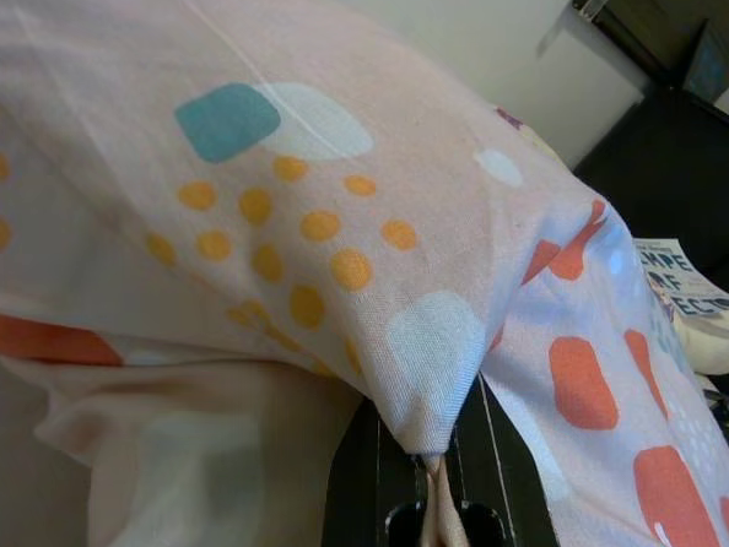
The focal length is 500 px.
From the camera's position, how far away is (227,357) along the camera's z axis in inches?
4.26

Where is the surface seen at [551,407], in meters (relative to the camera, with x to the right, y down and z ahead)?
(0.041, 0.030, 0.109)

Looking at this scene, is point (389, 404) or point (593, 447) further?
point (593, 447)

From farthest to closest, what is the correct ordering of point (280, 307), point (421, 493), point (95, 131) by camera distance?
1. point (95, 131)
2. point (280, 307)
3. point (421, 493)

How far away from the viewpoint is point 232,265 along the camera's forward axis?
9.7 cm

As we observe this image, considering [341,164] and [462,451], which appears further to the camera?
[341,164]

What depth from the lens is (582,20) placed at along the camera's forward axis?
107.3 cm

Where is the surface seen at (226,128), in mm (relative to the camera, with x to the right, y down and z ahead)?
(-29, -31, 107)

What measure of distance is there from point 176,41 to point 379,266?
0.084 metres

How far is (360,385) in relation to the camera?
0.080 m

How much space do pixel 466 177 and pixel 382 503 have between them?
66 millimetres

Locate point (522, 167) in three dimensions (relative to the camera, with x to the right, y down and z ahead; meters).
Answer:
(0.038, -0.025, 0.118)

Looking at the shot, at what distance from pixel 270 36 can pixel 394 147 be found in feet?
0.162

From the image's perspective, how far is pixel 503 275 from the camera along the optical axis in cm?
9.1

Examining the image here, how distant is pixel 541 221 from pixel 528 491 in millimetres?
59

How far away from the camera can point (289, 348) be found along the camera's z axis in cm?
9.5

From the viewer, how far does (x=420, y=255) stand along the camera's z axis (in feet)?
0.282

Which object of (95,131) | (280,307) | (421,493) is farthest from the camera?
(95,131)

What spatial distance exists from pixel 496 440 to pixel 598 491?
4.6 cm

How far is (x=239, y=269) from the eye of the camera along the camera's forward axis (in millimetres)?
96

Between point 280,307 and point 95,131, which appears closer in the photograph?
point 280,307

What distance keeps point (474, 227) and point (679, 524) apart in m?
0.086

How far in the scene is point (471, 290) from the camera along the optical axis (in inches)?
3.29
